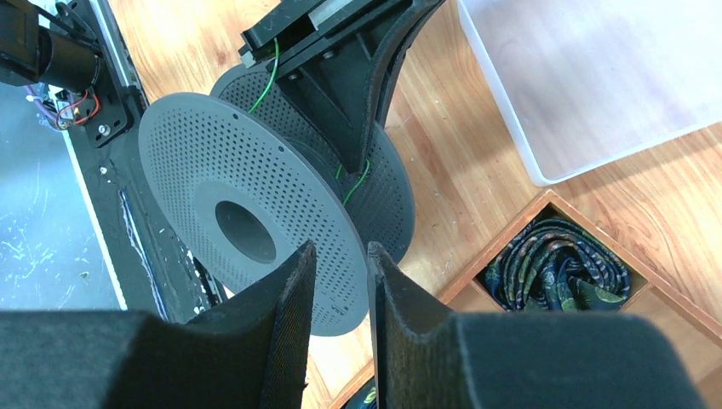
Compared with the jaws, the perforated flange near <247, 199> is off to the left.
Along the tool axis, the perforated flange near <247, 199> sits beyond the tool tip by 63 millimeters.
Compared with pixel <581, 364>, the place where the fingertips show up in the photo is higher.
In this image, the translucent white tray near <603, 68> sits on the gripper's right.
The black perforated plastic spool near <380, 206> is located 109 millimeters from the end effector's fingertips.
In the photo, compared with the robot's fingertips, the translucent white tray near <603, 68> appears higher.
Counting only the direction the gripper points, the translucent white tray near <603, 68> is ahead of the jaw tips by 191 millimeters.
